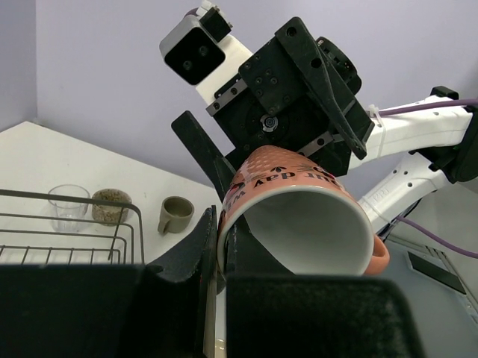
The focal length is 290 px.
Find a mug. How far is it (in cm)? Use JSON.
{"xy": [176, 208], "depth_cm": 61.6}
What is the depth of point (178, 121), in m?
0.254
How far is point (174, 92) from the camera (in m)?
0.711
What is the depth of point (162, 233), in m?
0.586
